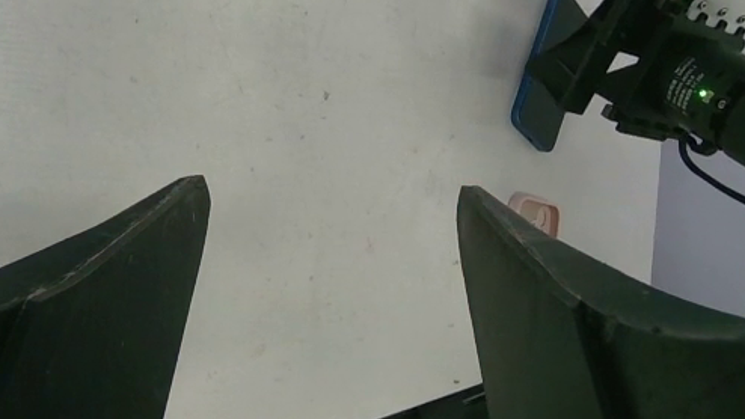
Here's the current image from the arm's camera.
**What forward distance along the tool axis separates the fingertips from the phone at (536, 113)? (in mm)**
That'd be 267 mm.

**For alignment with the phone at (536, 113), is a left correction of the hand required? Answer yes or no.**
no

